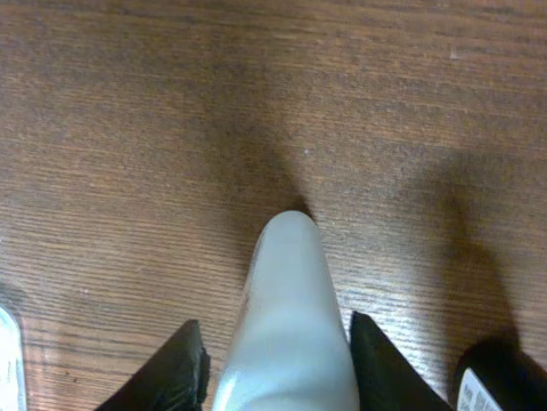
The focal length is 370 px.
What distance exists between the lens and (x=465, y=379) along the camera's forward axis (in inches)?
6.66

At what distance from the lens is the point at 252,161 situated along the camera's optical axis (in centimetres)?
16.0

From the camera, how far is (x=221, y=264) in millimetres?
171

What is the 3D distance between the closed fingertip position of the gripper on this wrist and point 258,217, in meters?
0.077

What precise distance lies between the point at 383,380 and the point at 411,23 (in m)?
0.134

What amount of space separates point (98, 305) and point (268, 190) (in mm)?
101

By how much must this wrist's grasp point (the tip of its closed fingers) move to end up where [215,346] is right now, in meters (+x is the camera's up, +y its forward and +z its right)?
(-0.035, 0.086, -0.025)

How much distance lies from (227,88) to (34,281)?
132 millimetres

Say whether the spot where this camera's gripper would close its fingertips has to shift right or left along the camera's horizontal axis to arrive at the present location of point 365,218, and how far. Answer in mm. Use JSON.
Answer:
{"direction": "right", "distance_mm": 44}

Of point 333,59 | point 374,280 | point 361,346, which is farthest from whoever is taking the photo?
point 374,280

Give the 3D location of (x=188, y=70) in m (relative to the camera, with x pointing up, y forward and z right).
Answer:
(0.056, 0.153, -0.035)

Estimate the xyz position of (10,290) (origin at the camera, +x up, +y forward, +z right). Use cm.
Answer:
(-4.2, 17.7, -13.0)

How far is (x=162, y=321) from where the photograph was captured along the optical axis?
0.178m

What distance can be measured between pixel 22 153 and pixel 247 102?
105mm

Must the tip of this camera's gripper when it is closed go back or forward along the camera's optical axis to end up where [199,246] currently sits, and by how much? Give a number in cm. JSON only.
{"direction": "forward", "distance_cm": 7.4}

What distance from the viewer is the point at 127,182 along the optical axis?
0.537ft

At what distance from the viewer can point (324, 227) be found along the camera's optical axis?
166 millimetres

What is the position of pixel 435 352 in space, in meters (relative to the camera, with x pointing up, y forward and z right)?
(-0.070, 0.178, 0.077)

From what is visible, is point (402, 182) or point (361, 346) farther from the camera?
point (402, 182)

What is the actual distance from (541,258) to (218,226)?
144mm

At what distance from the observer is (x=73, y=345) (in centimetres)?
18.3

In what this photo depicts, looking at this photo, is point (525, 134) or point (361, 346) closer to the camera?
point (361, 346)

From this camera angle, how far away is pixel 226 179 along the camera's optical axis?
16.2cm

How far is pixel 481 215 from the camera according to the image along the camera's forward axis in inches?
6.41

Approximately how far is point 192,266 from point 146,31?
0.104 meters

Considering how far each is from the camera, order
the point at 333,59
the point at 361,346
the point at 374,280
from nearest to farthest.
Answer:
the point at 361,346, the point at 333,59, the point at 374,280

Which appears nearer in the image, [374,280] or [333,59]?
[333,59]
